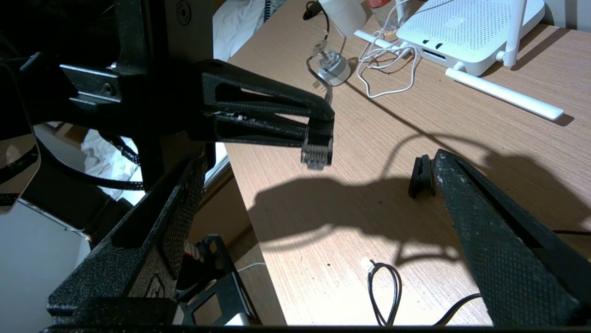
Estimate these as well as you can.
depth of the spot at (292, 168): 58.5 centimetres
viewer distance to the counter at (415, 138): 44.8 centimetres
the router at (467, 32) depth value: 44.7 centimetres
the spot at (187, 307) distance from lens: 57.8 centimetres
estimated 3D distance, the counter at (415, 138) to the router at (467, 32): 18.1 centimetres
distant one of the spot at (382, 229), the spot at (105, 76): The spot at (382, 229)
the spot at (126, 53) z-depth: 14.5 centimetres
